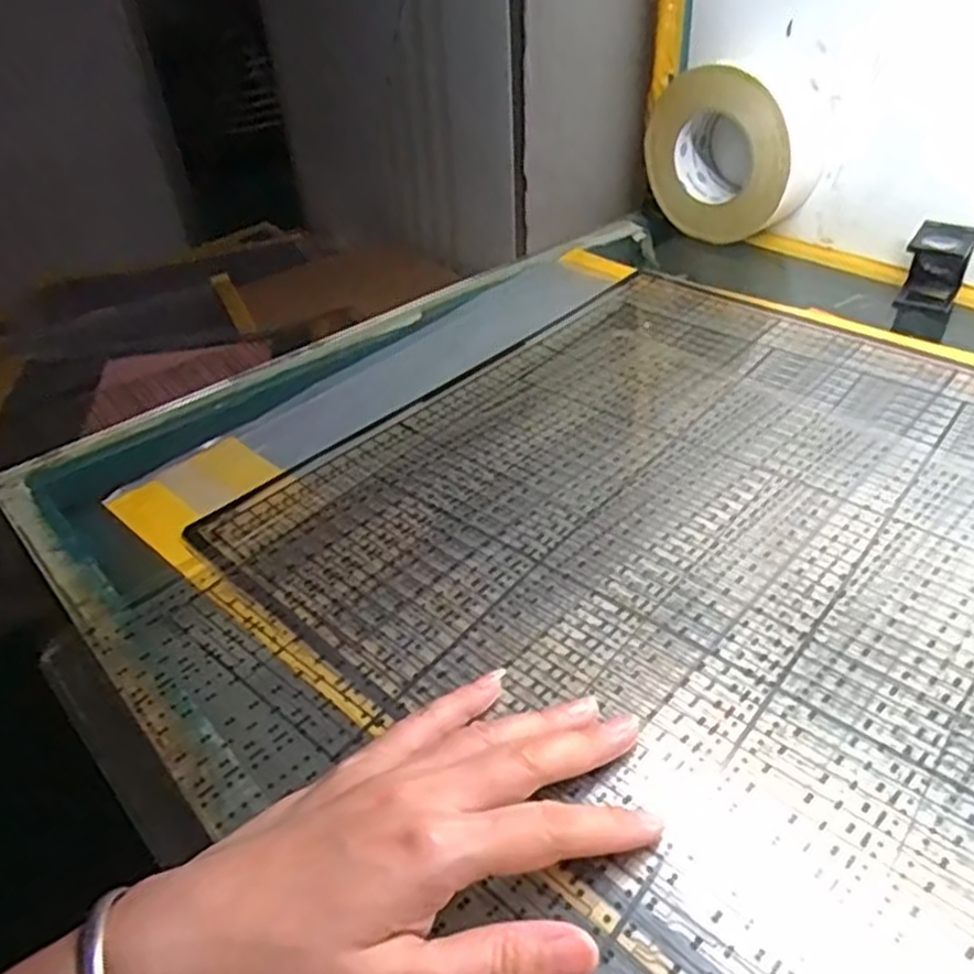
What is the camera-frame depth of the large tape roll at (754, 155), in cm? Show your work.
Edge pixels: (728, 61), (728, 244)
Physical span across the line of sight: about 15.8 cm
Apparent span = 244 - 61 = 183 px
Focal length: about 770 px
Distance from the camera = focal length * physical span / apparent span = 770 * 15.8 / 183 = 66.5 cm
